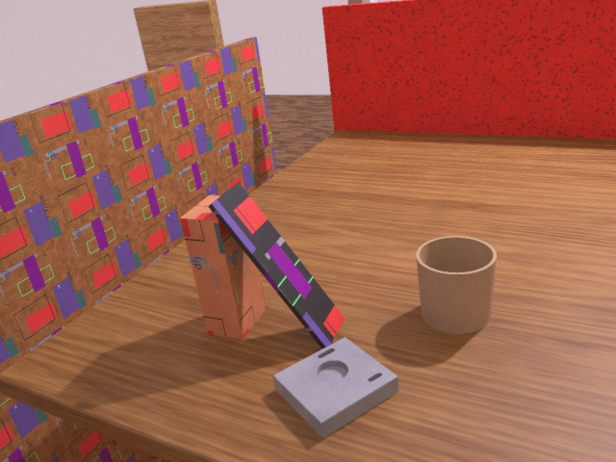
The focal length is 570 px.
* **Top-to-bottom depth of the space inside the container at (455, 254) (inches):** 3
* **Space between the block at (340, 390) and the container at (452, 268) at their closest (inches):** 4
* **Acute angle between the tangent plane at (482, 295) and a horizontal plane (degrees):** 87
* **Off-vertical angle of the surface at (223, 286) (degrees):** 0
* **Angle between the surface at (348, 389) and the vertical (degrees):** 90
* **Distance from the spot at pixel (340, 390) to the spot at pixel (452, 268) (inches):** 9
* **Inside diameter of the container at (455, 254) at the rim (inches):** 3
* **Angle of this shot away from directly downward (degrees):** 64
